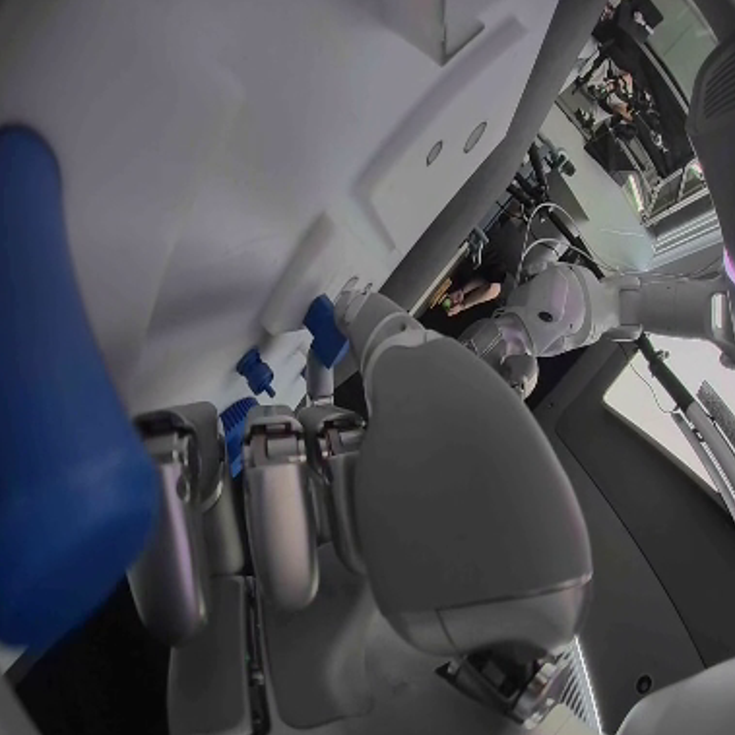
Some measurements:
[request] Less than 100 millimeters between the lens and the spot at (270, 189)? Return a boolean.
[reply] true
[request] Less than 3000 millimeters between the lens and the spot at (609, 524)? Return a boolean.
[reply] true
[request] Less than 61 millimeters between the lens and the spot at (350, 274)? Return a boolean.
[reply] false
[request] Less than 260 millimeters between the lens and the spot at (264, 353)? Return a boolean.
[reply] true
